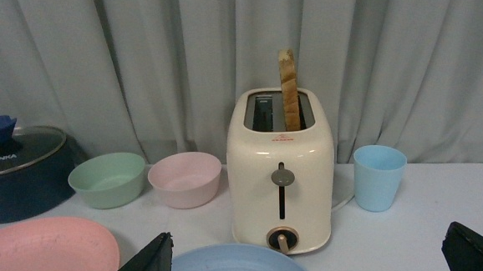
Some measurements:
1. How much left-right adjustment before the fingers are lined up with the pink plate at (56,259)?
11.2 inches left
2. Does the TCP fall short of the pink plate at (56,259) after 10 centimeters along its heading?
Yes
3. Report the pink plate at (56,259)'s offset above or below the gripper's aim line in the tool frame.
10.2 inches down
